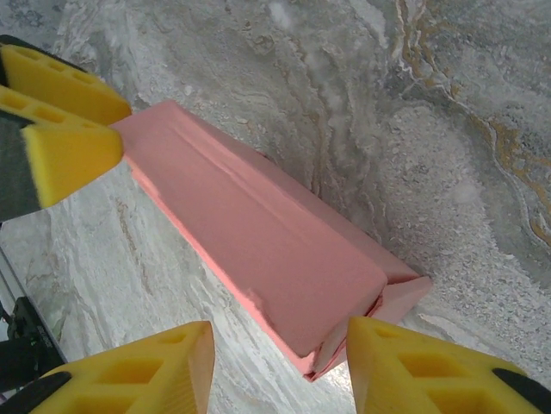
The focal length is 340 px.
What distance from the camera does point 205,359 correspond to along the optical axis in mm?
86

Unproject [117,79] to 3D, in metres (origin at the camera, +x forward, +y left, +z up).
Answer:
(0.408, 0.195, 0.156)

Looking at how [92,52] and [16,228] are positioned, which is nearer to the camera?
[92,52]

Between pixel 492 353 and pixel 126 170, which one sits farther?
pixel 126 170

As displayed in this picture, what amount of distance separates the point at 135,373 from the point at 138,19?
1.425ft

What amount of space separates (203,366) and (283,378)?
0.180 m

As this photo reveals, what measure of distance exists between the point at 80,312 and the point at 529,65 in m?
0.488

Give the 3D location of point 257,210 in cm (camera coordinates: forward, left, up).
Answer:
(13.6, 0.8, -0.1)

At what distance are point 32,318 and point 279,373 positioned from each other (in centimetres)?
42.0

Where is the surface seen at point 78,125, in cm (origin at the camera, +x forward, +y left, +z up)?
(13.7, 8.1, 3.4)

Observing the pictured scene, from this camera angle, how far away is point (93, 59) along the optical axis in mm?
449

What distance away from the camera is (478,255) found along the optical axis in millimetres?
181

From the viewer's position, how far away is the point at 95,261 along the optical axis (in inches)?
15.78

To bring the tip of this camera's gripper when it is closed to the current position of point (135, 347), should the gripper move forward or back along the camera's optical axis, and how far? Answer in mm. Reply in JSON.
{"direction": "back", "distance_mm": 18}

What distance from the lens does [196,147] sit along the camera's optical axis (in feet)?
0.525

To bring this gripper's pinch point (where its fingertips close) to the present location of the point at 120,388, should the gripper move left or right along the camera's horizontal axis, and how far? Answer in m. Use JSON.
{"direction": "left", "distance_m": 0.029}

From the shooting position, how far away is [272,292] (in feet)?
0.380

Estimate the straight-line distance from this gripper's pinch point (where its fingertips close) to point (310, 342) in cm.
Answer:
1.5

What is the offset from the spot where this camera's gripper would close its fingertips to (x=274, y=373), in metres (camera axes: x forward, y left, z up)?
(0.154, 0.003, -0.087)

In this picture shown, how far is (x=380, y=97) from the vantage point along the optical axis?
0.721 ft

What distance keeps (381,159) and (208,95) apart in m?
0.179

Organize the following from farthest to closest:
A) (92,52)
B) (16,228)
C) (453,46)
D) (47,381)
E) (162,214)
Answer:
(16,228) > (92,52) > (162,214) > (453,46) > (47,381)

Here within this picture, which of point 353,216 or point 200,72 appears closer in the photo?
point 353,216

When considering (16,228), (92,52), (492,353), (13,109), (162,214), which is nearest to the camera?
(13,109)

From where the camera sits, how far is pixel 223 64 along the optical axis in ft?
1.003

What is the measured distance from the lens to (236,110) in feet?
0.957

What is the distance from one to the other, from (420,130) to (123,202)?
0.316m
